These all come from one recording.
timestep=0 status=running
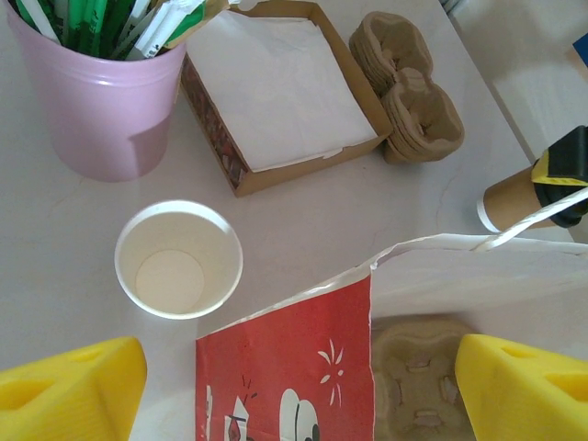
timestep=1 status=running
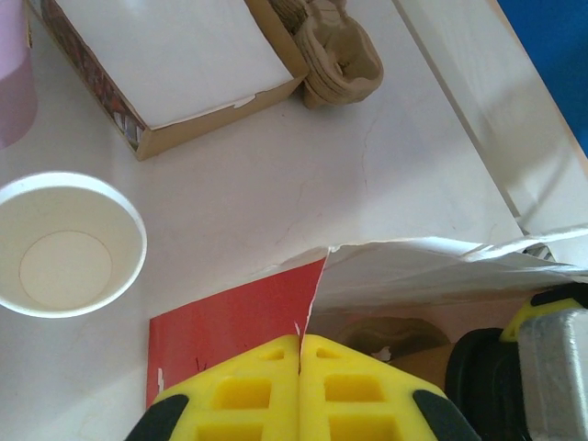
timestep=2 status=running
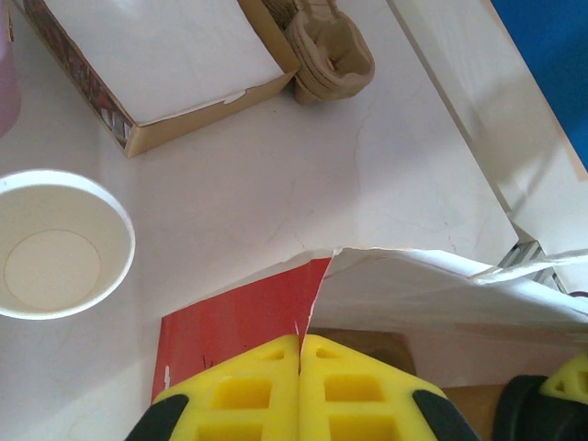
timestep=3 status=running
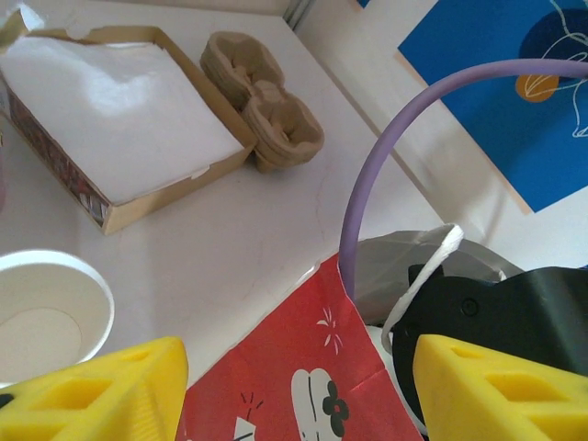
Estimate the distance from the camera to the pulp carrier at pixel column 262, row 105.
49.2 centimeters
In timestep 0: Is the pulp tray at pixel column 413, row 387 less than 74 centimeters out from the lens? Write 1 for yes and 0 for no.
1
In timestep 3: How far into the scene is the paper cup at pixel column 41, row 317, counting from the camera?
29.8 centimeters
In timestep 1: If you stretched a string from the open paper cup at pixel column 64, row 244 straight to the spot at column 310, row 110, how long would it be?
32.4 centimeters
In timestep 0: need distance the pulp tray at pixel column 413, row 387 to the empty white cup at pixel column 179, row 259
24.5 centimeters
